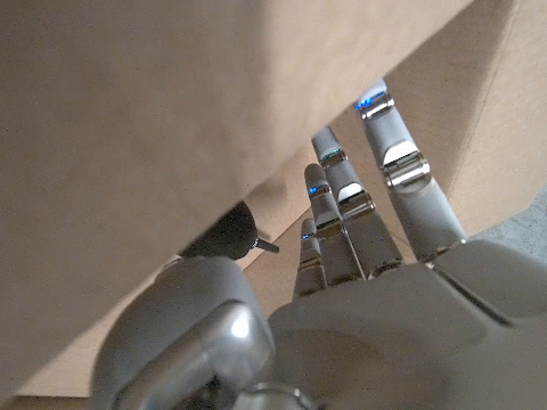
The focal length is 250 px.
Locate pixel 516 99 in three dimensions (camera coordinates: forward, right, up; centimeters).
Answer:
(12.7, 12.7, 5.0)

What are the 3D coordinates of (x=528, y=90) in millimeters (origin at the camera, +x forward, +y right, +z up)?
(125, 131, 54)

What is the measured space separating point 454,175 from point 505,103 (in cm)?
4.5

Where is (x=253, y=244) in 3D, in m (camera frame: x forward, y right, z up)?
(0.203, -0.015, -0.029)

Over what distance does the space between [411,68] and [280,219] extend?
0.574 feet

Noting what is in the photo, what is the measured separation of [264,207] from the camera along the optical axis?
0.826 feet

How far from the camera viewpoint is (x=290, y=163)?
244mm

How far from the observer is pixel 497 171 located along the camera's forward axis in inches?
6.56

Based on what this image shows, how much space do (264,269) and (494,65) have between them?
0.230 metres

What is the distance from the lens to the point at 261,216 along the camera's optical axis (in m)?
0.255

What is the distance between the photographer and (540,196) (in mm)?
952

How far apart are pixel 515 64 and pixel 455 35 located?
0.029 metres

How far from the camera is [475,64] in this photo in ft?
0.382

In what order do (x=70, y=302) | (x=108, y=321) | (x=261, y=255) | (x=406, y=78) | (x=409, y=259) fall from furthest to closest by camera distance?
1. (x=261, y=255)
2. (x=409, y=259)
3. (x=108, y=321)
4. (x=406, y=78)
5. (x=70, y=302)

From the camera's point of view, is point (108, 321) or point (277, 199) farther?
point (277, 199)

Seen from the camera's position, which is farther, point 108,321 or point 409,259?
point 409,259

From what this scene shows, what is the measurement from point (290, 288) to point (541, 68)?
22.3 cm

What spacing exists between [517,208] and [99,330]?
36.7 centimetres

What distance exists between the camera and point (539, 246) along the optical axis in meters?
0.835

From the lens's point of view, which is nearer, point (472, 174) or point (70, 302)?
point (70, 302)

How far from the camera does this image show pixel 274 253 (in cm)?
28.3

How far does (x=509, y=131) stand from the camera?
0.143 metres

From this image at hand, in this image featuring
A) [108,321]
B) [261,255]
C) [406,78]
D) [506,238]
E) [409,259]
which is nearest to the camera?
[406,78]
